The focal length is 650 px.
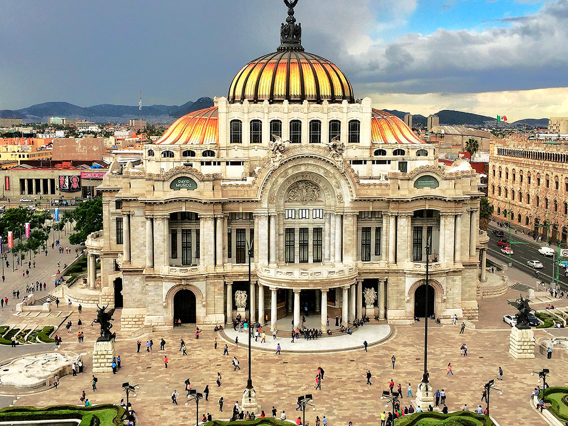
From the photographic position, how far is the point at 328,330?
2657 inches

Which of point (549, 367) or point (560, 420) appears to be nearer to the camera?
point (560, 420)

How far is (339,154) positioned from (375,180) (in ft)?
20.9

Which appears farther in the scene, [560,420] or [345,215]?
[345,215]

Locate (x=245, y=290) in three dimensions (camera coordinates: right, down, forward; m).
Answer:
(-4.22, 8.45, 70.88)

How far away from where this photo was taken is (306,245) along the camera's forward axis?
71.9 m

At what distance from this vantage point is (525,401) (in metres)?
51.0

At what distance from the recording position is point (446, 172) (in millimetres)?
73659

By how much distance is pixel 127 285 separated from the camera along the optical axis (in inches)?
2754

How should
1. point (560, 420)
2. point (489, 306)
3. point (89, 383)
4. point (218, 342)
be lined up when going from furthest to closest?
point (489, 306) > point (218, 342) > point (89, 383) > point (560, 420)

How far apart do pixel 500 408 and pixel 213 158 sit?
1762 inches

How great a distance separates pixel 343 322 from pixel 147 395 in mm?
23871

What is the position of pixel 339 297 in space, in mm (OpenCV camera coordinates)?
(6135, 9278, 71408)

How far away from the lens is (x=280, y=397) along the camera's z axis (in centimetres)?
5175

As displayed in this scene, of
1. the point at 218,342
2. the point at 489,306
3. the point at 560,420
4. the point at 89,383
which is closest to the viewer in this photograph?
the point at 560,420

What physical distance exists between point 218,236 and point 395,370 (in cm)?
2350

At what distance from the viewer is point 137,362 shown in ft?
197

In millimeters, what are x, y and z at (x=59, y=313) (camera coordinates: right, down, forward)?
(-26278, 11772, 76355)

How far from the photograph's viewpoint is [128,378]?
56117 millimetres

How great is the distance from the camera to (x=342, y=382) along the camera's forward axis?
180 ft

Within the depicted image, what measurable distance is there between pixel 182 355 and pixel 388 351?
64.7ft

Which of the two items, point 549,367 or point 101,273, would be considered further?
point 101,273

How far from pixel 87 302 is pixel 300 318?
27.4 metres
